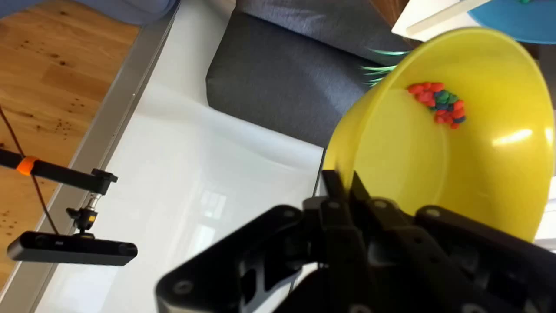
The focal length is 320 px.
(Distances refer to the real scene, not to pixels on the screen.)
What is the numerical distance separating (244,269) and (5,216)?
75.09 inches

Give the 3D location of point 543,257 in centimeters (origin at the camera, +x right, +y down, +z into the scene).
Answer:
(7.9, 3.0, 9.6)

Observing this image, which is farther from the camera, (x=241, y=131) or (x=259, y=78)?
(x=241, y=131)

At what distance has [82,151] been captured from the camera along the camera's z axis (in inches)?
62.67

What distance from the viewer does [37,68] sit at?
1.737 m

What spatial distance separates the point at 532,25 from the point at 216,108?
141.8 cm

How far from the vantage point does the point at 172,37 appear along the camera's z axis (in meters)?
1.753

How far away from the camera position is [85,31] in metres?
1.839

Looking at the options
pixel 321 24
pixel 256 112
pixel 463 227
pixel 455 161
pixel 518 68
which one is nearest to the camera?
pixel 463 227

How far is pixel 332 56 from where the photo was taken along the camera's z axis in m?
1.420

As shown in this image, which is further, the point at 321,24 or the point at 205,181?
the point at 205,181

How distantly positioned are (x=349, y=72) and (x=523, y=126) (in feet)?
4.096

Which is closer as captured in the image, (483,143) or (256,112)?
(483,143)

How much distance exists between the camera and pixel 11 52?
1.737 meters

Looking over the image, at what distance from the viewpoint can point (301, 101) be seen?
4.654 ft

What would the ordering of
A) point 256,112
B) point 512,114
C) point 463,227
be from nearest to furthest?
1. point 463,227
2. point 512,114
3. point 256,112

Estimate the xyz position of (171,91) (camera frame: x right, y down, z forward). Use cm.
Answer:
(-56.2, -34.4, 164.2)

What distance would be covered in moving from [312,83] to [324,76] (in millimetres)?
63

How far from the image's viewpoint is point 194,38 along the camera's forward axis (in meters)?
1.759

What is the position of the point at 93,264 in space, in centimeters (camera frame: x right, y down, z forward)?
(-30.6, 17.5, 52.3)

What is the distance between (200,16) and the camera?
1.814 metres

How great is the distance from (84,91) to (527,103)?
1997 mm

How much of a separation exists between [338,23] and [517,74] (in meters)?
1.167
